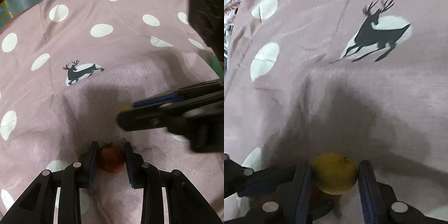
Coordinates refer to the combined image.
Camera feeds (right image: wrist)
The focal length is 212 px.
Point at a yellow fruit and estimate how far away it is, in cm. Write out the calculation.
Pixel: (335, 174)
Edge pixels: (331, 152), (341, 194)
Apparent size = sqrt((341 - 331)^2 + (194 - 152)^2) = 43 px
True size ≈ 2.5 cm
Distance from the camera = focal length * true size / apparent size = 212 * 2.5 / 43 = 12.3 cm
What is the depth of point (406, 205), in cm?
7.9
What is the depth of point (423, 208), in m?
0.108
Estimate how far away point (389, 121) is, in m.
0.128
